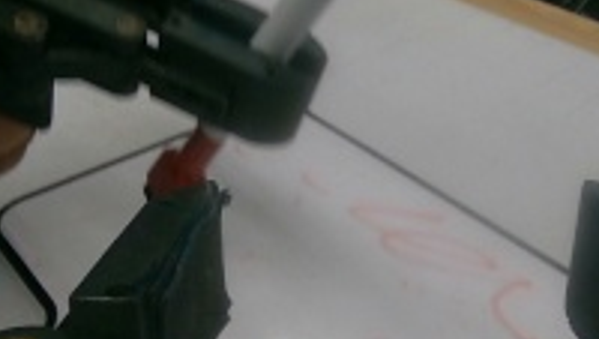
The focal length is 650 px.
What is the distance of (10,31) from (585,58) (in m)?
0.362

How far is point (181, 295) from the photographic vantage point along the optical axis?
0.248 feet

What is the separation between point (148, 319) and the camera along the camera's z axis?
0.069 m

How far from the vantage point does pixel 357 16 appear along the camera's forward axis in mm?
456

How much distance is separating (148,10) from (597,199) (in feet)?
0.456

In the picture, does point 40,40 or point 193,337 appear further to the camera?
point 40,40

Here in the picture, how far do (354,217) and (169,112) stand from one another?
0.420ft

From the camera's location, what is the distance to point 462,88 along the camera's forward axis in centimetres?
37.4

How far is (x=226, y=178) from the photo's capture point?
29.6 centimetres

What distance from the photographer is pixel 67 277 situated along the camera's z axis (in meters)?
0.246

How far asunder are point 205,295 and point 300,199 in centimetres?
19.8

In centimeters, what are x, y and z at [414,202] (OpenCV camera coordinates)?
(5.1, 1.5, 28.3)

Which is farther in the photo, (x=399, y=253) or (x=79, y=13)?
(x=399, y=253)

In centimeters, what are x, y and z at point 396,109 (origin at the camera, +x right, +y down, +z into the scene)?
(5.3, -3.2, 35.5)

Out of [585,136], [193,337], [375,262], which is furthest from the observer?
[585,136]

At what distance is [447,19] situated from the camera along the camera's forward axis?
45.6cm

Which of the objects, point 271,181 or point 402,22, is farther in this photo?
point 402,22

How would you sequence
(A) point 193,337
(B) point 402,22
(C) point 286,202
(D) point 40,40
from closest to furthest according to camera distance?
(A) point 193,337 < (D) point 40,40 < (C) point 286,202 < (B) point 402,22

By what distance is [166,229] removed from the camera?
82mm

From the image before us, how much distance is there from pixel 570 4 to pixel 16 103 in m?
1.878

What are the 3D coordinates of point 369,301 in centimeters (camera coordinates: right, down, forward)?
(2.6, 4.8, 23.4)

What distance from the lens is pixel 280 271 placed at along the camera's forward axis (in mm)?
247
